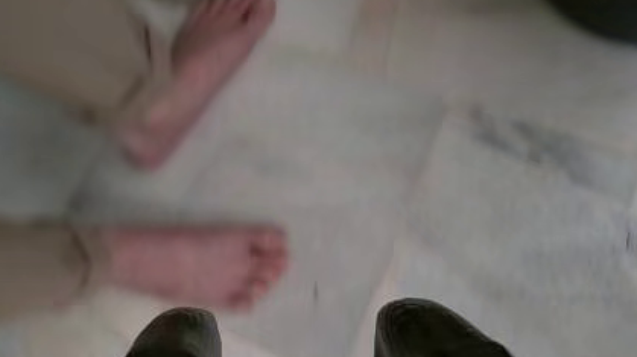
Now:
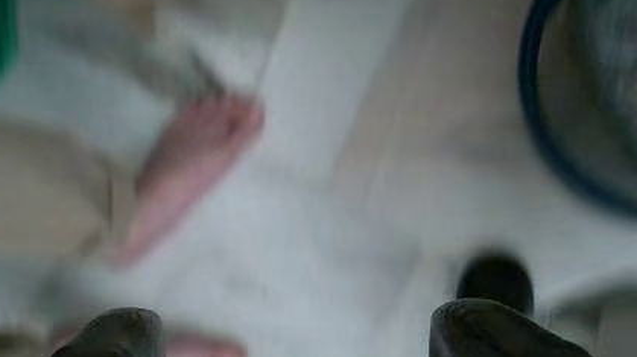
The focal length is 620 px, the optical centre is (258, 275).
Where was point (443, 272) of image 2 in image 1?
[468, 124]
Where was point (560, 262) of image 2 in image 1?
[579, 95]
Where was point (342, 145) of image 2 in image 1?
[354, 22]
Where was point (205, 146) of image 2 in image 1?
[225, 31]
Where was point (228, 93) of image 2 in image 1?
out of view
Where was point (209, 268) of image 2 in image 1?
[237, 157]
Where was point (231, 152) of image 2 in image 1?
[249, 38]
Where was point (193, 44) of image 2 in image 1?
out of view
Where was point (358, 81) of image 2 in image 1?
out of view
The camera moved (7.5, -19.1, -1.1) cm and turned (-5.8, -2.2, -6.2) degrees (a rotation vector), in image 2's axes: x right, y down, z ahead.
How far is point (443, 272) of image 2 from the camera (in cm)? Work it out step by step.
In image 1: (468, 124)
Lens distortion: small
Without the rotation = (468, 124) rotated by (5.8, 2.2, 6.2) degrees = (521, 79)
Parallax in y = 79 − 272 = -193 px
Pixels from centre = 79 − 275 = -196 px
Depth = (focal length × move down − pixels from centre × move ahead) / parallax = (620 × (-19.1) − (-196) × (-1.1)) / (-193) = (-11842 − 215.6) / (-193) = -12057.6 / (-193) = 62.5 cm
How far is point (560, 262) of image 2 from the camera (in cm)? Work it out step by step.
In image 1: (579, 95)
Lens distortion: small
Without the rotation = (579, 95) rotated by (5.8, 2.2, 6.2) degrees = (643, 60)
Parallax in y = 60 − 262 = -202 px
Pixels from centre = 60 − 275 = -215 px
Depth = (focal length × move down − pixels from centre × move ahead) / parallax = (620 × (-19.1) − (-215) × (-1.1)) / (-202) = (-11842 − 236.5) / (-202) = -12078.5 / (-202) = 59.8 cm
